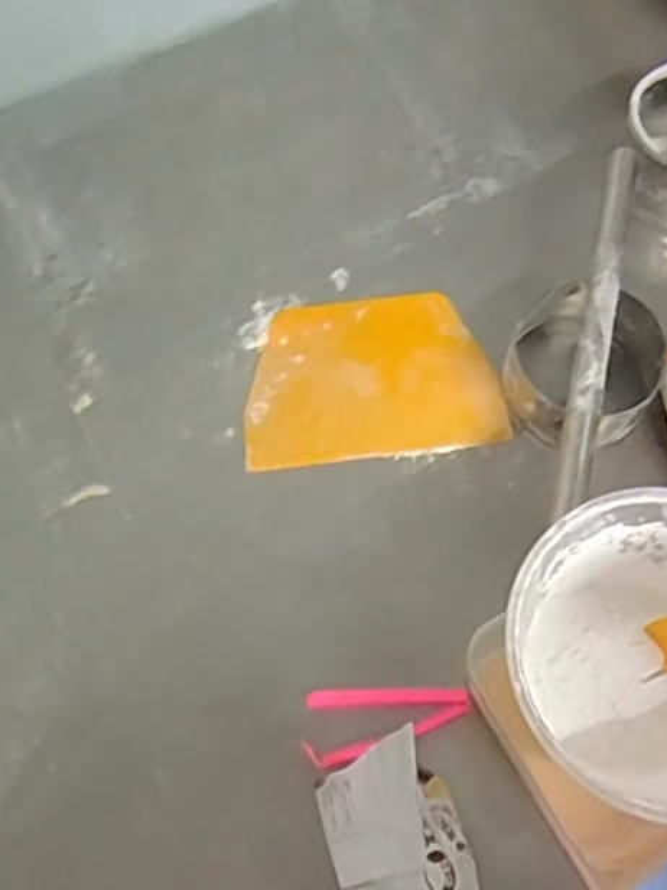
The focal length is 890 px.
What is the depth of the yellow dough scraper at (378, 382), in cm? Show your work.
Endpoints: (243, 414), (502, 386)
Actual size ≈ 20.0 cm
Apparent size = sqrt((502 - 243)^2 + (414 - 386)^2) = 261 px
Distance from the camera = focal length * actual size / apparent size = 890 * 20.0 / 261 = 68.2 cm
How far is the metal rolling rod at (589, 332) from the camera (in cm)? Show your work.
Endpoints: (629, 147), (565, 515)
Actual size ≈ 25.9 cm
Apparent size = sqrt((629 - 565)^2 + (515 - 147)^2) = 374 px
Distance from the camera = focal length * actual size / apparent size = 890 * 25.9 / 374 = 61.6 cm
